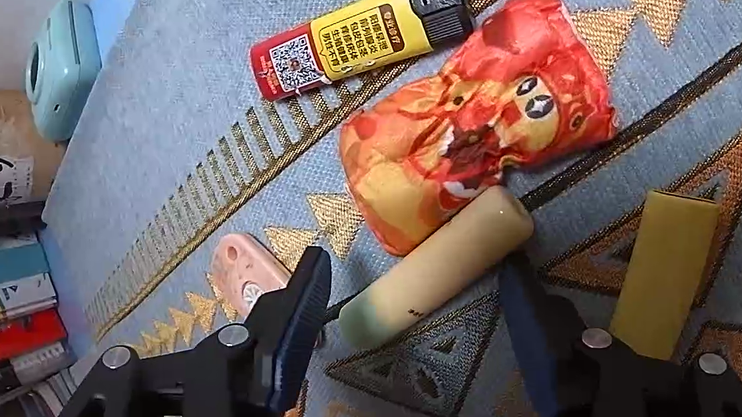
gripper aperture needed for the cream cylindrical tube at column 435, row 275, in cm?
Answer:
1.9 cm
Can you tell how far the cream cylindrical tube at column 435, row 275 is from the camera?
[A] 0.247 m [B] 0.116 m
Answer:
[B]
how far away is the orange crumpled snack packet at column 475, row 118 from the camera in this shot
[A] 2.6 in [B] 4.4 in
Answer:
[B]
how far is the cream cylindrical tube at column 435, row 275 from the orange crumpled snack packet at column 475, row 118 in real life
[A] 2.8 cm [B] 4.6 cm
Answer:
[B]
